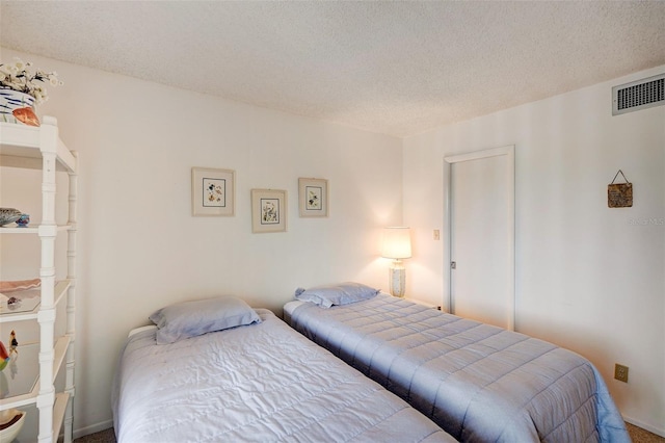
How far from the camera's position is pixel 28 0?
4.48 feet

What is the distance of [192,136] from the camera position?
2330mm

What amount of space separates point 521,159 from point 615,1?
1.41m

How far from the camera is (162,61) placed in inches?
75.2

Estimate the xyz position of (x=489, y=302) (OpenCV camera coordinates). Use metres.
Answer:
(1.55, 0.79, 2.90)

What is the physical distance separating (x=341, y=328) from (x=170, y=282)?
133 centimetres

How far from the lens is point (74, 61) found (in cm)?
190

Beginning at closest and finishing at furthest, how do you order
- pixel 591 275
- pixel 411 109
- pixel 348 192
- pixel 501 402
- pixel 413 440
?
pixel 413 440
pixel 501 402
pixel 591 275
pixel 411 109
pixel 348 192

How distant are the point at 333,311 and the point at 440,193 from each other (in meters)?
1.80

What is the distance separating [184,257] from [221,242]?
298mm

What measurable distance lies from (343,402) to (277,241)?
1.70m

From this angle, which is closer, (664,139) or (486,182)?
(664,139)

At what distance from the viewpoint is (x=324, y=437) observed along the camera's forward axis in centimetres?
106

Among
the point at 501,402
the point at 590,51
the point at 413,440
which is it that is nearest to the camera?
the point at 413,440

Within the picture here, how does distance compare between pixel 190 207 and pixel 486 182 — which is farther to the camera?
pixel 486 182

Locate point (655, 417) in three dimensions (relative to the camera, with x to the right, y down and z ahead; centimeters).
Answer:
(217, 132, 199)

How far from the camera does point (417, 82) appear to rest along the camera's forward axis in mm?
2213

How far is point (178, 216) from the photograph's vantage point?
2.26m

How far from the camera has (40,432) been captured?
1.22 m

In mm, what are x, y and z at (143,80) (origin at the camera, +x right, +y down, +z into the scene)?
(-1372, -1024, 2146)

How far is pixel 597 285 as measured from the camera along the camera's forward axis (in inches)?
87.6

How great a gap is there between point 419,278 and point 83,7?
3.51m

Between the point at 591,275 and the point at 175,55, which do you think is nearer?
the point at 175,55
